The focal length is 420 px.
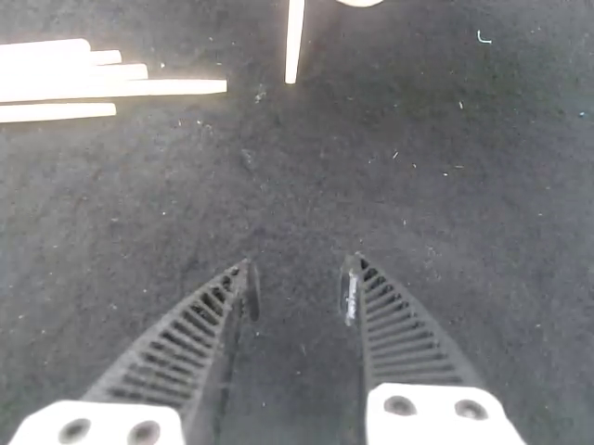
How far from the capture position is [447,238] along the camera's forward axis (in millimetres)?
101

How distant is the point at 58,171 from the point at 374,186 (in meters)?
0.071

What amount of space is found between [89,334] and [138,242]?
0.020 m

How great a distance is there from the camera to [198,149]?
0.097 metres

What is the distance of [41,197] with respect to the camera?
3.54 inches

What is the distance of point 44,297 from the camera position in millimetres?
85

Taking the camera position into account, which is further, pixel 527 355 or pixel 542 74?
pixel 542 74

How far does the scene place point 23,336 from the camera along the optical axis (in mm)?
83

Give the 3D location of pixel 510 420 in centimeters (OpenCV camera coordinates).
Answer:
(4.7, 4.4, 9.2)

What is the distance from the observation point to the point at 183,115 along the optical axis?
0.099 meters

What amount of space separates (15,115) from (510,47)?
0.416 ft

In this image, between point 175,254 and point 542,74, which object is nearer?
point 175,254

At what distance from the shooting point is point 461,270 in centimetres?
9.9

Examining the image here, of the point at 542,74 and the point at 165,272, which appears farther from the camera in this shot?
the point at 542,74

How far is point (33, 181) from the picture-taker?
3.57 inches

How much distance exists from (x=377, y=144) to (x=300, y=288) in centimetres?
4.1

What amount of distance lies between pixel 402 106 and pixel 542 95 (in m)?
0.041

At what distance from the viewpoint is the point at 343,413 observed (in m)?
0.087

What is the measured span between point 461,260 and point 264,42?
73 mm

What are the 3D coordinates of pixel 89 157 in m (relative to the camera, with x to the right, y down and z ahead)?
(-0.045, -0.013, 0.094)

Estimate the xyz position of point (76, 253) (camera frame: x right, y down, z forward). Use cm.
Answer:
(-4.5, 0.8, 8.8)
